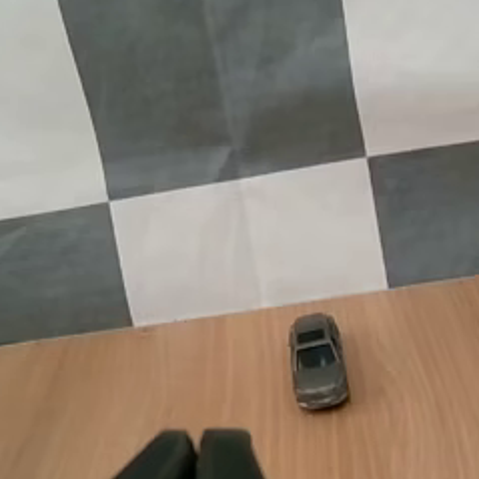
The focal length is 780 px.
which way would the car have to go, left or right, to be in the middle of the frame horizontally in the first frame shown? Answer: Left.
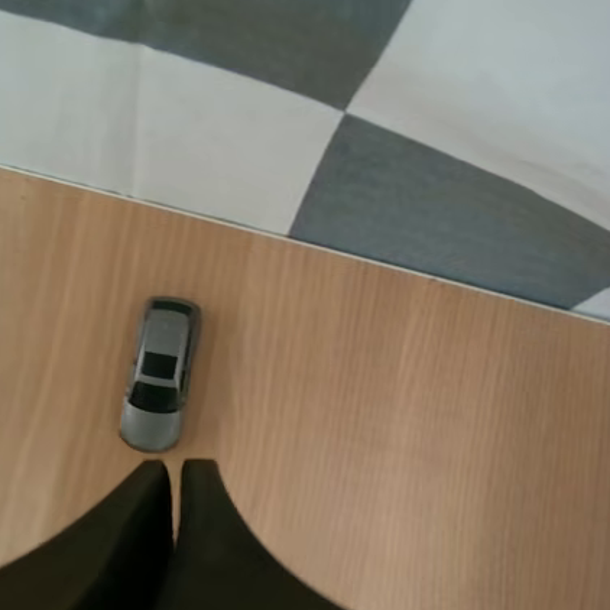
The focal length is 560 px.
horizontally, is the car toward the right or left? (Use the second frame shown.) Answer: Left.
